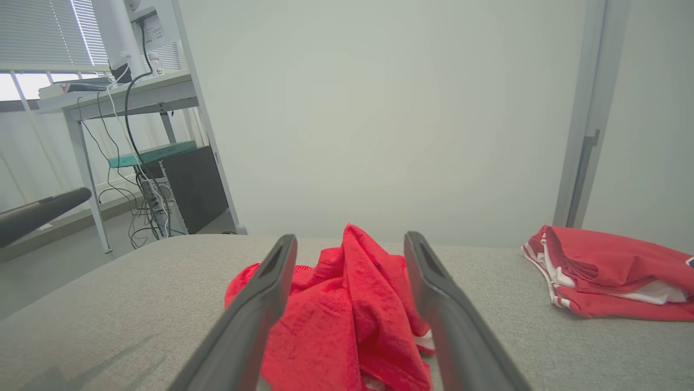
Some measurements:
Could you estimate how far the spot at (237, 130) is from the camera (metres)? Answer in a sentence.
The range from the camera to the spot at (237, 130) is 0.83 m.
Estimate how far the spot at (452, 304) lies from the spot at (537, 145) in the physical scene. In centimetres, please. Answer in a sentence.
The real-world distance between the spot at (537, 145) and the spot at (452, 304) is approximately 67 cm.
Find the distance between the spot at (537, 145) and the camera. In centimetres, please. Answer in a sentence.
From the lens, the spot at (537, 145) is about 59 cm away.
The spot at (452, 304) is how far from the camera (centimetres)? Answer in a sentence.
The depth of the spot at (452, 304) is 7 cm.
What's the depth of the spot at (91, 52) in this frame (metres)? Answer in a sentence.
The spot at (91, 52) sits 1.74 m from the camera.
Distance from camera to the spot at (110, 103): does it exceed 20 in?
Yep
